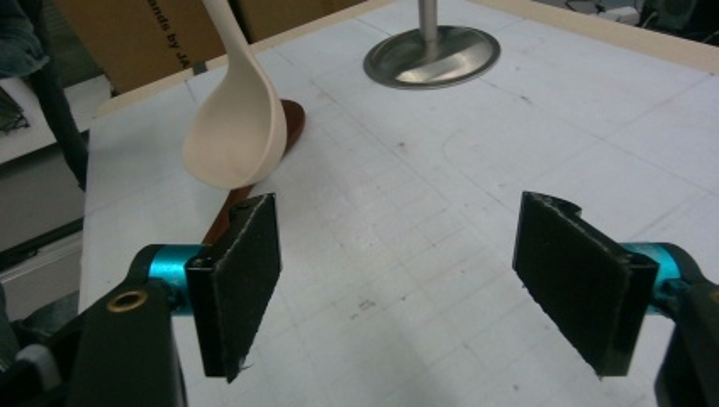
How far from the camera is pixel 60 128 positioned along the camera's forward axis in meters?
0.36

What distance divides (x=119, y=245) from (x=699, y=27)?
172.0 centimetres

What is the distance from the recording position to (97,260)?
0.27 meters

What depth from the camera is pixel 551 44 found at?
0.38 metres

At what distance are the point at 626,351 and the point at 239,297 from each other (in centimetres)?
7.8

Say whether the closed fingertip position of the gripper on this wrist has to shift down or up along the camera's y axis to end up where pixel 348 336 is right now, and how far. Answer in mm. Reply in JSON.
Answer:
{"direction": "down", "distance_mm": 65}

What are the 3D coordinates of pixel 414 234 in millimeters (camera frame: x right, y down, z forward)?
(35, 21, 238)

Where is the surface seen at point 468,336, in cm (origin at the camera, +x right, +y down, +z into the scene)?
(5.5, 6.8, 18.6)

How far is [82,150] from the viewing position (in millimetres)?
383

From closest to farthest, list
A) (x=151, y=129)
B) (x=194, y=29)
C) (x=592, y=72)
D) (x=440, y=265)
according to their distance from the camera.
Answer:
(x=440, y=265) < (x=592, y=72) < (x=151, y=129) < (x=194, y=29)

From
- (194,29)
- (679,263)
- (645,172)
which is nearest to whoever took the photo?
(679,263)

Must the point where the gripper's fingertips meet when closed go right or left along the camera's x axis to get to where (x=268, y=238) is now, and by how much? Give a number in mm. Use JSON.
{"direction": "left", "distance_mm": 32}

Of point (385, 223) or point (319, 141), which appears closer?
point (385, 223)

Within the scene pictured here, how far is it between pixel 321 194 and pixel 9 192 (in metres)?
2.01

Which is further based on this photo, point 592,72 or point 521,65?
point 521,65

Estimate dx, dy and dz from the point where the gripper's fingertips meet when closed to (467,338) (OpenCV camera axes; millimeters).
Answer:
(46, 62, 74)

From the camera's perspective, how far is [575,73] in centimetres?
33.4

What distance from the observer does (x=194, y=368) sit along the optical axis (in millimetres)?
201

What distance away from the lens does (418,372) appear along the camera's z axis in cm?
17.9

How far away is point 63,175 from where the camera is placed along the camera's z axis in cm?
163.1

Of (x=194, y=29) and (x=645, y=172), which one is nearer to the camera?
(x=645, y=172)

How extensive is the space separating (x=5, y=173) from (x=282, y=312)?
2235mm

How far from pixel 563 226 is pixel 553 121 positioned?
0.24m

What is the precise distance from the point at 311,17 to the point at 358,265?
174.2 centimetres

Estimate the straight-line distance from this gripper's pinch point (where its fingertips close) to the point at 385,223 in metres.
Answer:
0.14

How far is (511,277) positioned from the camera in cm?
20.5

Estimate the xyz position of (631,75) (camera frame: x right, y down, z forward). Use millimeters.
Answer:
(236, -111, 318)
